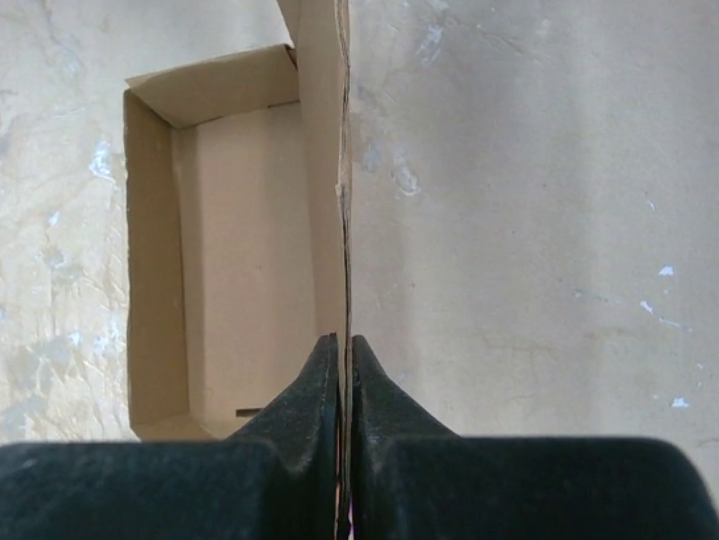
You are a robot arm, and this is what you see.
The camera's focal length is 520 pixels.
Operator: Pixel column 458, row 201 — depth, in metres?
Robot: 0.297 m
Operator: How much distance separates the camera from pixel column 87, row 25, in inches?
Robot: 12.8 in
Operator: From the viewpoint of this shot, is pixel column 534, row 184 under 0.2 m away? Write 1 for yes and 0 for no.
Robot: 0
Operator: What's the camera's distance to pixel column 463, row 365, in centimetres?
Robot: 29.1 cm
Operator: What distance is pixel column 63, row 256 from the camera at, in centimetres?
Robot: 31.9 cm
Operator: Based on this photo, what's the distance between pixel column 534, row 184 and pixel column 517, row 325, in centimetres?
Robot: 7.9 cm
